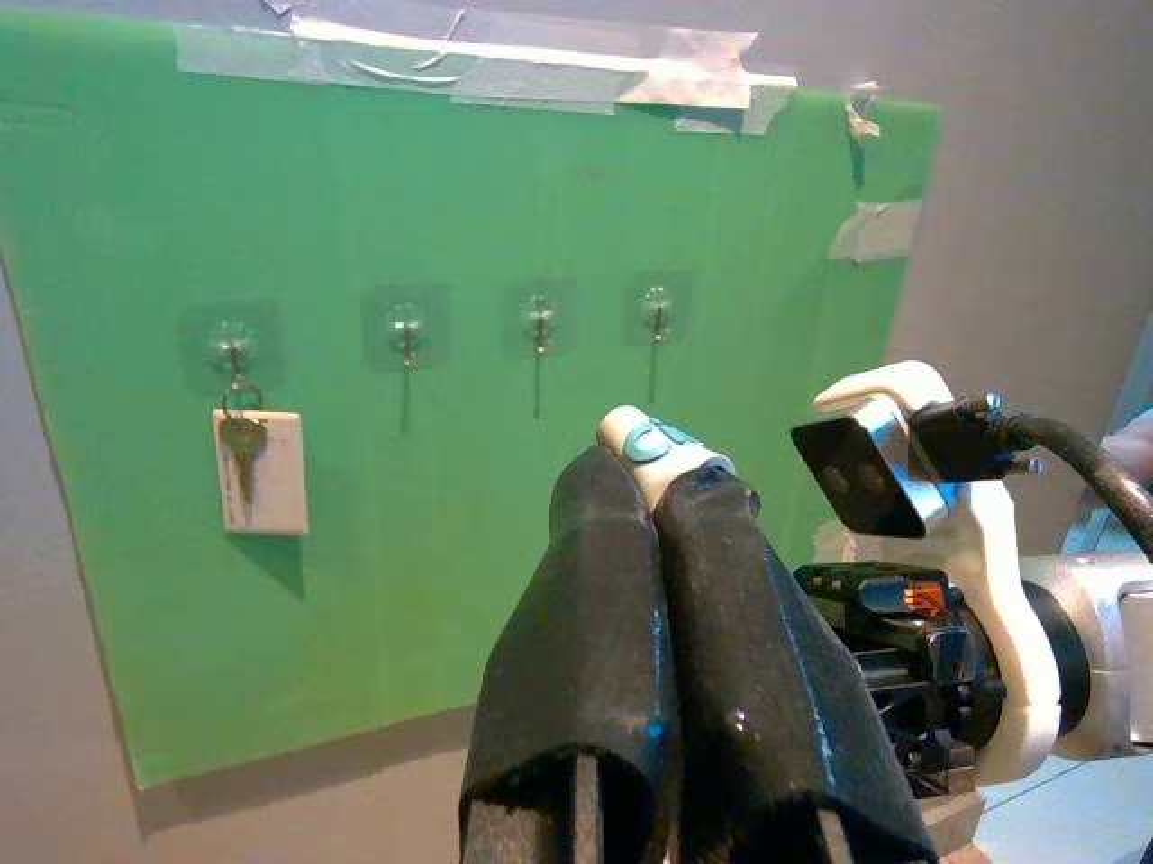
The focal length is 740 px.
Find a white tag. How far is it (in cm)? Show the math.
Location: (278, 512)
Edges: (219, 474), (304, 468)
Size in pixels = √((304 - 219)² + (474 - 468)²) = 85 px
Actual size ≈ 4.9 cm
Distance from the camera = focal length × actual size / size in pixels = 740 × 4.9 / 85 = 42.7 cm
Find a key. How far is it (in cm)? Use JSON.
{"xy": [245, 436], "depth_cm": 42.8}
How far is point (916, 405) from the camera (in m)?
0.20
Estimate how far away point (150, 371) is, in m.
0.41
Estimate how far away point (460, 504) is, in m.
0.52
